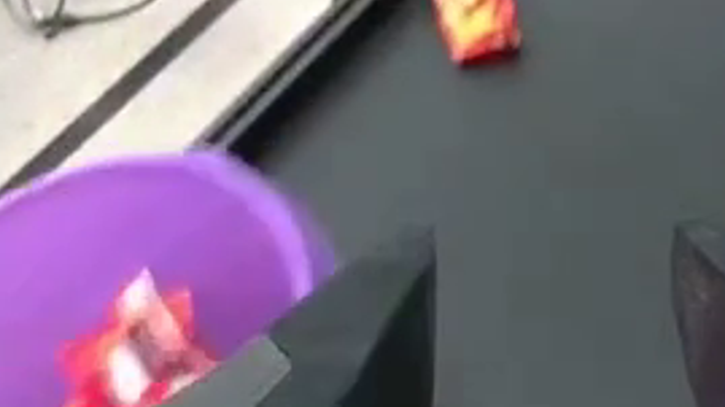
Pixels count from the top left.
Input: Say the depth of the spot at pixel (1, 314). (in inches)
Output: 12.3 in
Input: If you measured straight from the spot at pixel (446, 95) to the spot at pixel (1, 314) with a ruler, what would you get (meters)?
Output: 0.219 m
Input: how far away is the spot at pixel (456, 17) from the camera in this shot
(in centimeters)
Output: 44.3 cm
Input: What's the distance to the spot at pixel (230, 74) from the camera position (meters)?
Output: 1.768 m
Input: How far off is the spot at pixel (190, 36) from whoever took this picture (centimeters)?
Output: 188.9 cm
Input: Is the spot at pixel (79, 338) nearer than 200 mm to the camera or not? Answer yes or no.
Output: no
